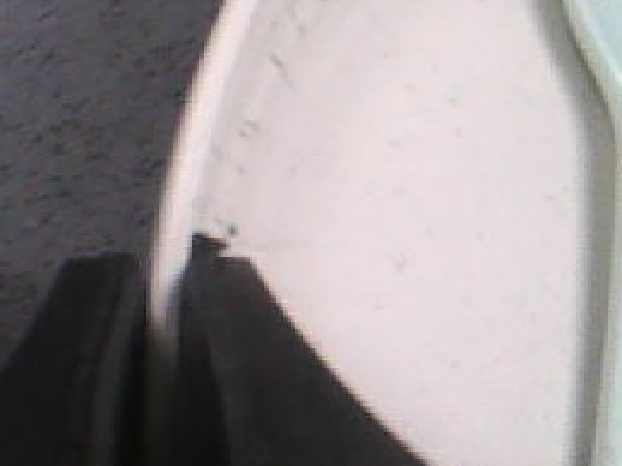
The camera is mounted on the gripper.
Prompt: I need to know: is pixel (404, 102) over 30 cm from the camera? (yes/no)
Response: No.

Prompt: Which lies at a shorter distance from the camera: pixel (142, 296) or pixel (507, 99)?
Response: Pixel (142, 296).

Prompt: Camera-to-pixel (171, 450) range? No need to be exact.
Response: Approx. 12 cm.

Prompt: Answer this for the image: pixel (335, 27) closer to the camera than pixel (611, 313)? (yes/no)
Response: Yes.

